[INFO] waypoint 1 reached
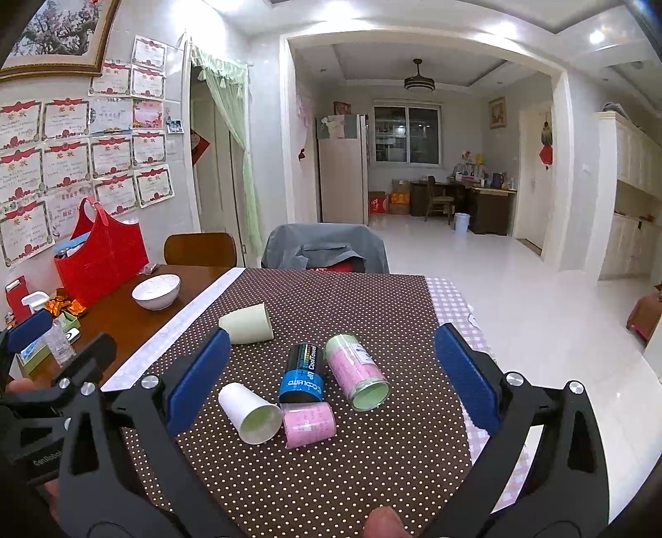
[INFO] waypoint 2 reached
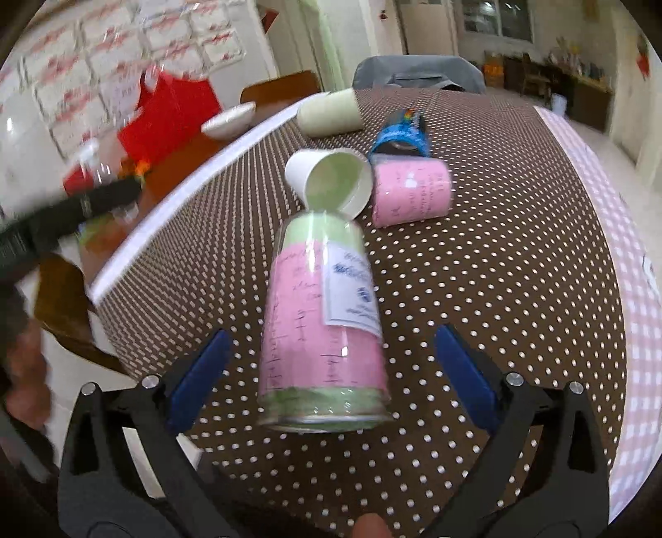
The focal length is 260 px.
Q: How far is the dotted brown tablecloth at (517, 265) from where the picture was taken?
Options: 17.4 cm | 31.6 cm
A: 17.4 cm
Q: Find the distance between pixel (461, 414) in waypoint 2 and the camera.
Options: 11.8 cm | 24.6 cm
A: 11.8 cm
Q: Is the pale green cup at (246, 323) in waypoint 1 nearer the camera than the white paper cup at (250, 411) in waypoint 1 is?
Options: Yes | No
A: No
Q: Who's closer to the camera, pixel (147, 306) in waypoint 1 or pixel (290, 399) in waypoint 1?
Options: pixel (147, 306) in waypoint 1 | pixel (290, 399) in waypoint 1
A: pixel (290, 399) in waypoint 1
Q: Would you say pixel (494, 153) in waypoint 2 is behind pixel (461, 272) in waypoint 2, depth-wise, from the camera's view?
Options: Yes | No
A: Yes
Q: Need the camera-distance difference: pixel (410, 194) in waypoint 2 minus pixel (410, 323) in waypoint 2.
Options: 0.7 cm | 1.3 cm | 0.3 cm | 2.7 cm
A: 2.7 cm
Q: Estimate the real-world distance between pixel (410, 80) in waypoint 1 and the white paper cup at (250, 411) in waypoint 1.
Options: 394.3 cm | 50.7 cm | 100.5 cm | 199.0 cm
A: 394.3 cm
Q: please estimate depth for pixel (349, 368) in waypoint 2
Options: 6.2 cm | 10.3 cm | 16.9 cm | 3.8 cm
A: 10.3 cm
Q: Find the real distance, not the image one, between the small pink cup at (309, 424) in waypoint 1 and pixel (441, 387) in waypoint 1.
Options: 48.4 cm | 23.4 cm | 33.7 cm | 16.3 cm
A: 23.4 cm
